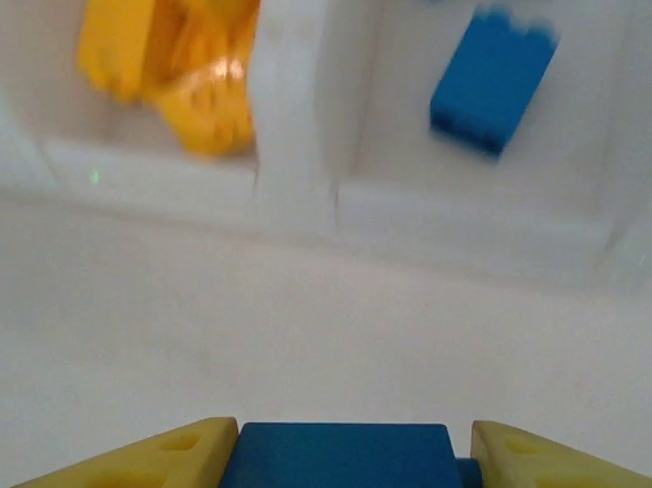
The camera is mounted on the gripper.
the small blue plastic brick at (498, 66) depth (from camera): 17.6 cm
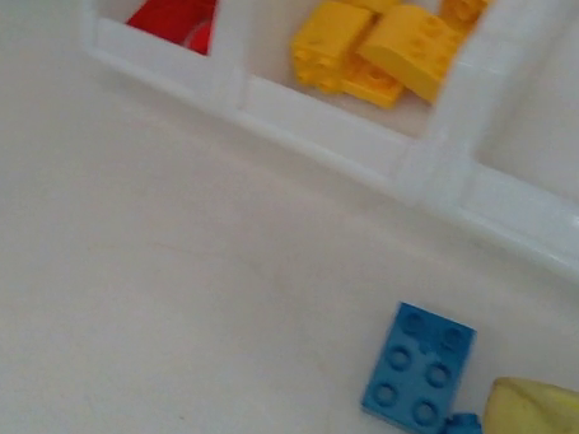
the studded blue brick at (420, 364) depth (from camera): 20.2 cm
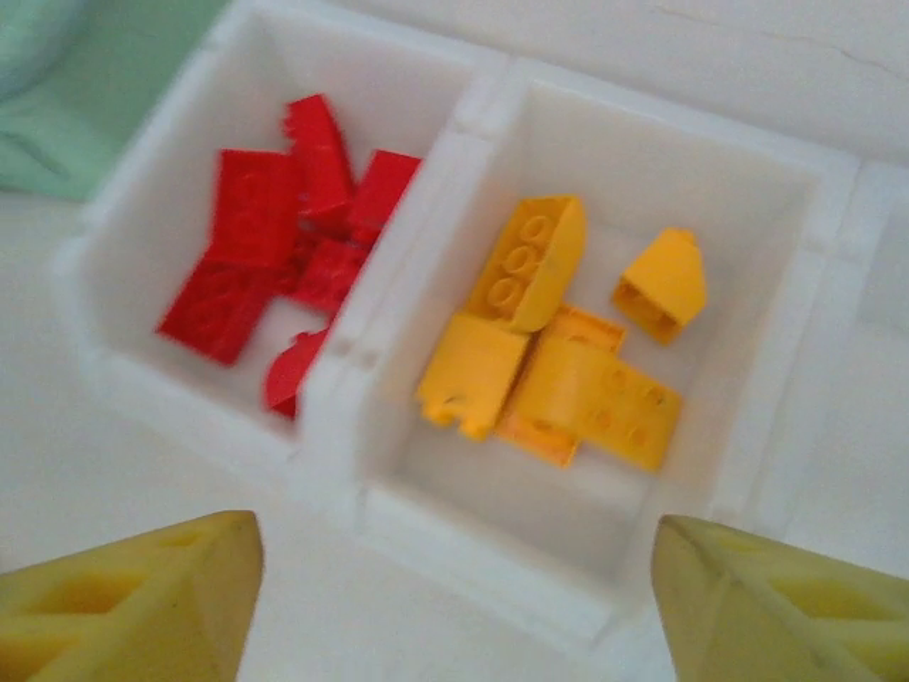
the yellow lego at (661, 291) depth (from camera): 21.6 cm
